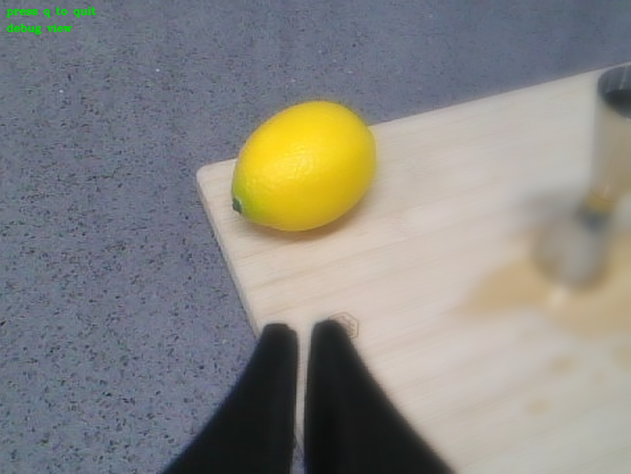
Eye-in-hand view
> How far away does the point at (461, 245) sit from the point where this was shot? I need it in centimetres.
about 37.2 cm
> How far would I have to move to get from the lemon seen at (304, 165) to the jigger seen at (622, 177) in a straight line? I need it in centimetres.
about 14.8 cm
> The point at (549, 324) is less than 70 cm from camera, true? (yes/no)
yes
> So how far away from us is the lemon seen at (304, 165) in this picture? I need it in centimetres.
about 33.0 cm
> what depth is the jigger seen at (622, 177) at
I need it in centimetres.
about 30.1 cm
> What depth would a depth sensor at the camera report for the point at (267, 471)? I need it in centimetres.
about 7.2 cm
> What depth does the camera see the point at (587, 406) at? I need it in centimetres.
about 31.4 cm
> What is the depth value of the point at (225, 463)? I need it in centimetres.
about 7.4 cm
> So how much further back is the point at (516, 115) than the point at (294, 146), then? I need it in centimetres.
about 12.1 cm
